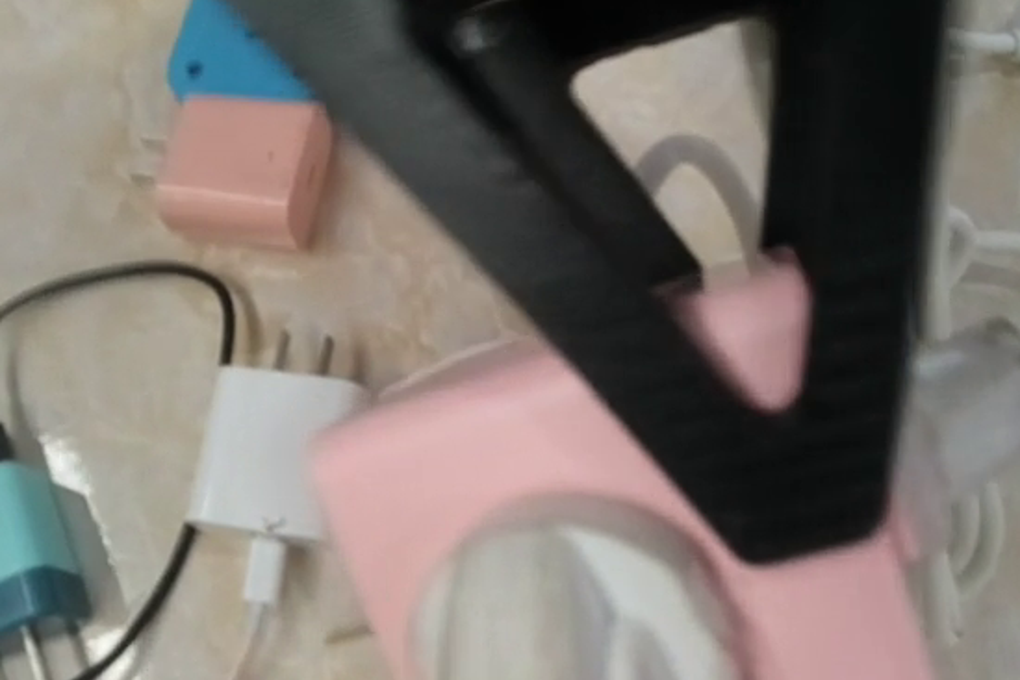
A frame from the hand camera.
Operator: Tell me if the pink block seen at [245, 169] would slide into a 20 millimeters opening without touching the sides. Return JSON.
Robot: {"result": false}
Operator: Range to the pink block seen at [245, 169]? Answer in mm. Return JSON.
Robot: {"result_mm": 260}
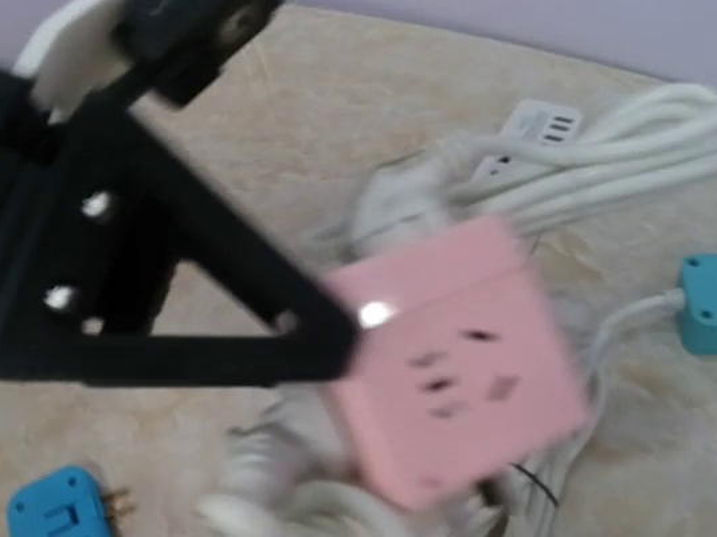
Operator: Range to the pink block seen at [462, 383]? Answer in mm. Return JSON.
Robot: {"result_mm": 159}
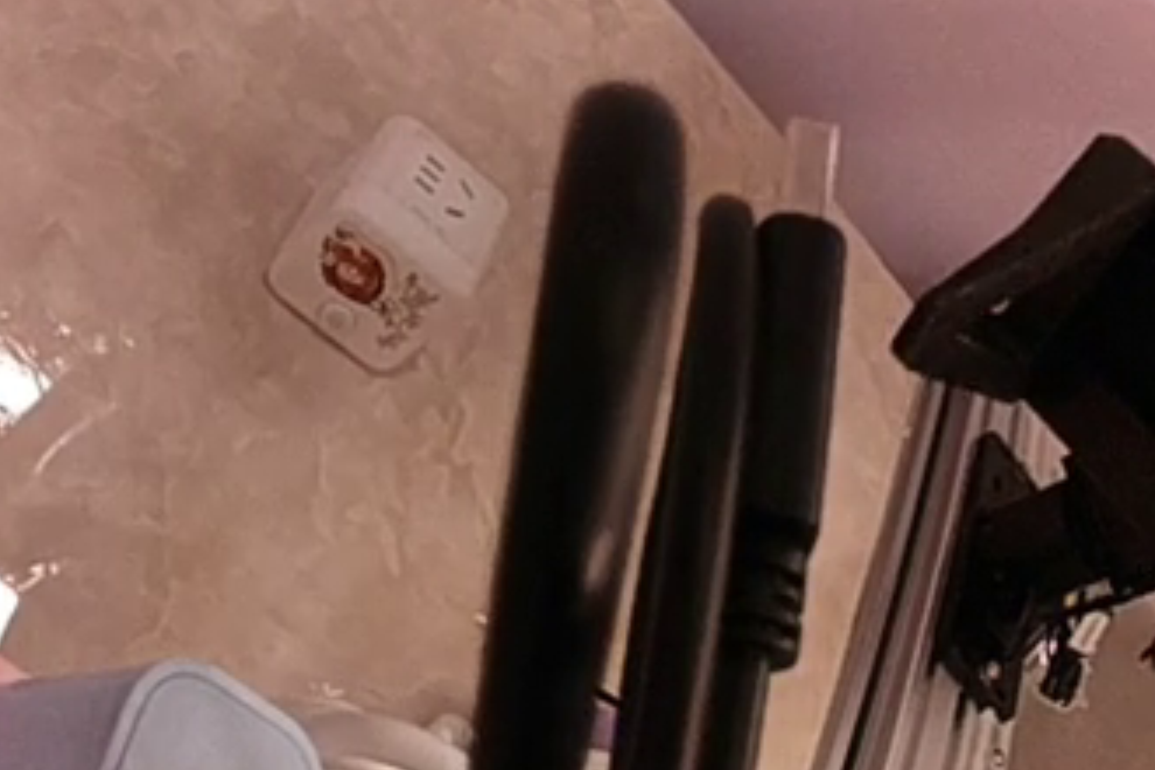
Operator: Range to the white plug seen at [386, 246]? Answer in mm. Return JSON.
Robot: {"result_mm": 391}
